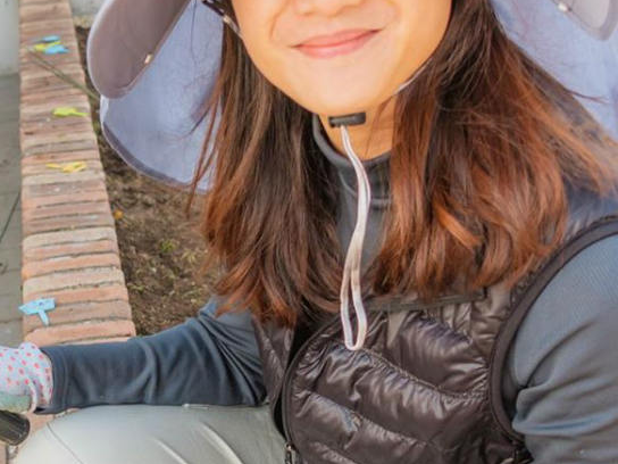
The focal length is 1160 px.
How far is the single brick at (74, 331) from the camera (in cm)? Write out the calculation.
Opposite edges: (24, 337), (134, 329)
True span ≈ 24.4 cm
Apparent span = √((134 − 24)² + (337 − 329)²) = 110 px
Distance = focal length × true span ÷ apparent span = 1160 × 24.4 ÷ 110 = 257.3 cm
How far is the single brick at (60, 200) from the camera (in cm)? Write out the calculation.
Opposite edges: (21, 204), (108, 200)
True span ≈ 24.7 cm
Apparent span = √((108 − 21)² + (204 − 200)²) = 87 px
Distance = focal length × true span ÷ apparent span = 1160 × 24.7 ÷ 87 = 329.3 cm
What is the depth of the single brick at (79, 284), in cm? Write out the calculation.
Opposite edges: (22, 291), (124, 274)
True span ≈ 25.3 cm
Apparent span = √((124 − 22)² + (291 − 274)²) = 103 px
Distance = focal length × true span ÷ apparent span = 1160 × 25.3 ÷ 103 = 284.9 cm
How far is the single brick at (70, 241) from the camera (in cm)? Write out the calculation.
Opposite edges: (22, 248), (116, 238)
True span ≈ 24.8 cm
Apparent span = √((116 − 22)² + (248 − 238)²) = 95 px
Distance = focal length × true span ÷ apparent span = 1160 × 24.8 ÷ 95 = 302.8 cm
